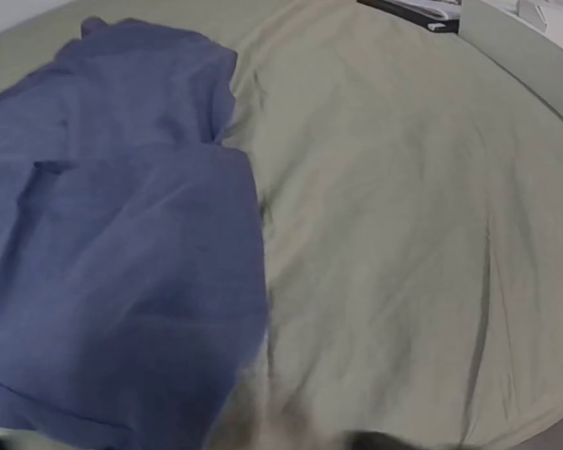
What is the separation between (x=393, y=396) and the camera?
0.488 feet

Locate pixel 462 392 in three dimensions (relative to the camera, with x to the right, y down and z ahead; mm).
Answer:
(88, 71, 149)

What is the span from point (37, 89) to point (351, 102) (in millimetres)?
354

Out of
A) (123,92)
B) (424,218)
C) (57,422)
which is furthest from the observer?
(123,92)

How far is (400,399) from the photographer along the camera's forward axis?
0.485 ft

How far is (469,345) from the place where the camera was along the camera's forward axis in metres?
0.165

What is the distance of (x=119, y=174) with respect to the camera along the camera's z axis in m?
0.215

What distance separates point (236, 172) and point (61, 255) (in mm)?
112

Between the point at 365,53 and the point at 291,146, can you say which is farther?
the point at 365,53

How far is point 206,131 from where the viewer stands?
26.3 cm

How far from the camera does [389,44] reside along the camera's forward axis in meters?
0.395

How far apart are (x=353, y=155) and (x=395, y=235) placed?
0.073 metres

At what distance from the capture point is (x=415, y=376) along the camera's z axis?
6.10 inches

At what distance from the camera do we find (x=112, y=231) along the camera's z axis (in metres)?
0.177

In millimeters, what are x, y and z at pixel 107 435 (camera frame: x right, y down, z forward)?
(-68, 87, 121)

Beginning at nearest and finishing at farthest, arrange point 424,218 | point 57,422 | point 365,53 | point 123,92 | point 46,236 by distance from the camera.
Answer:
point 57,422 < point 46,236 < point 424,218 < point 123,92 < point 365,53

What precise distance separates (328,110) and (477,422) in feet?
0.792

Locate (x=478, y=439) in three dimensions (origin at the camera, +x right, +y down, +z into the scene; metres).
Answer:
(0.096, 0.089, 0.136)

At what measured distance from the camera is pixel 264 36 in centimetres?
40.9

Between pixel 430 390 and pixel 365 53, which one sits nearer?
pixel 430 390

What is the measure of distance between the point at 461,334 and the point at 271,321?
0.319 feet

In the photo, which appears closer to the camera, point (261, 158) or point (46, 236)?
point (46, 236)

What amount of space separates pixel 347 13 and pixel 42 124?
417 mm
